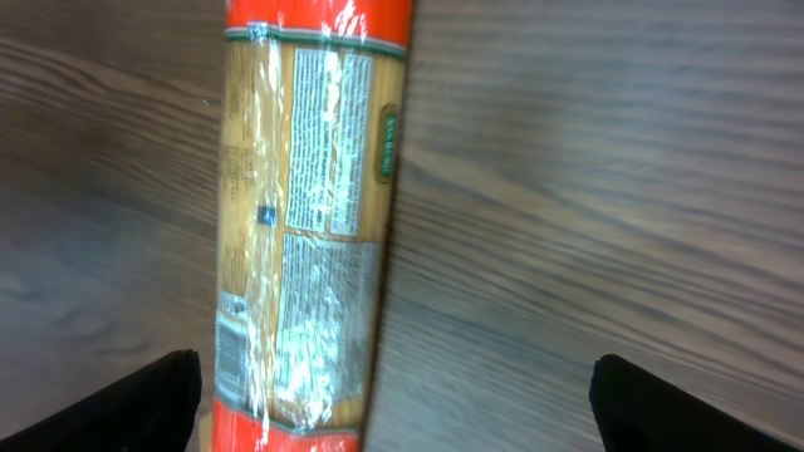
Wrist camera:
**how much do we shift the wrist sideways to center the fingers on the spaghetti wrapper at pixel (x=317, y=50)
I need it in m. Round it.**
Left by 0.03 m

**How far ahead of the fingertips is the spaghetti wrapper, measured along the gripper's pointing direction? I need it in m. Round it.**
0.10 m

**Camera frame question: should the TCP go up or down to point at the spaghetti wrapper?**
Up

